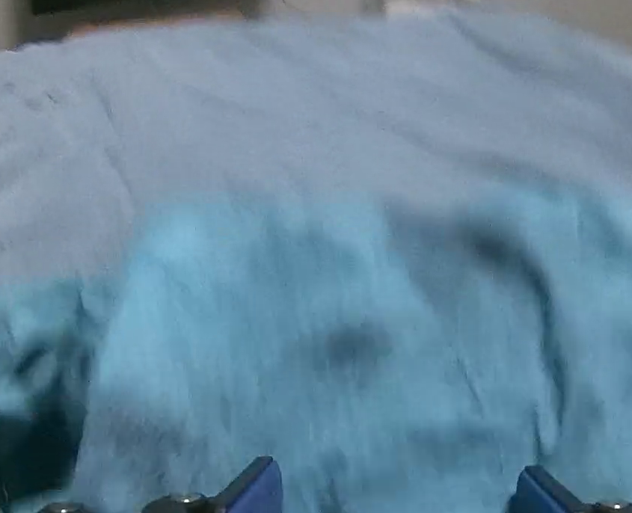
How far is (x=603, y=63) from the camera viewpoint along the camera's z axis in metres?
0.682

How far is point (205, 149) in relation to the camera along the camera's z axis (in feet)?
1.333

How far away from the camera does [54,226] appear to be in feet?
1.010

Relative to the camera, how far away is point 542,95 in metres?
0.536

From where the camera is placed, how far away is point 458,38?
79.1 centimetres

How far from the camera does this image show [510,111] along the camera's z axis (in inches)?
19.52

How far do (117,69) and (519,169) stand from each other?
1.450ft

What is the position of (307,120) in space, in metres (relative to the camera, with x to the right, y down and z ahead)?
(-0.009, -0.115, 0.460)

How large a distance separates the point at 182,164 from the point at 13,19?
62.58 inches

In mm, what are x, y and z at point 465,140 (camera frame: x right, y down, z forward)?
(123, -100, 449)

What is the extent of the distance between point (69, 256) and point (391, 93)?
0.346m

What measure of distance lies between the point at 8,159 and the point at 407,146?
1.004ft

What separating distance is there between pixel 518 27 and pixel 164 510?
91.9cm

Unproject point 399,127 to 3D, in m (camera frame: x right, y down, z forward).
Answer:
(0.068, -0.110, 0.459)

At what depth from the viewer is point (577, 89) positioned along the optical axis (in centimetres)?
63.1

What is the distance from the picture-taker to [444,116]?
47.8 cm

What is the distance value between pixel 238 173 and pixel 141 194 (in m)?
0.070

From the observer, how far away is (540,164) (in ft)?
1.399
